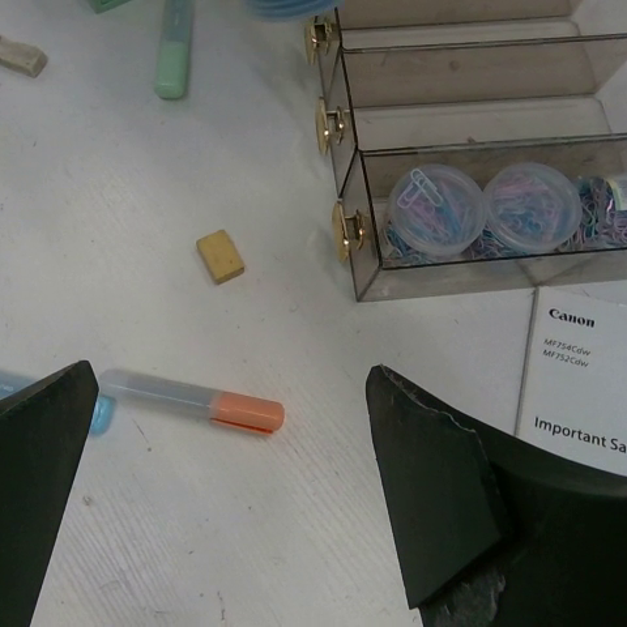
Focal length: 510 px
(1) From the wrist camera's view, on which side of the gripper, left or right, could another object sit while sharing the tan eraser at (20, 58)'s side?
Solution: left
(2) Suppose two grippers wait at opposite side edges of the image. Which one, left or right, has the longer reach to the tan eraser?
Solution: right
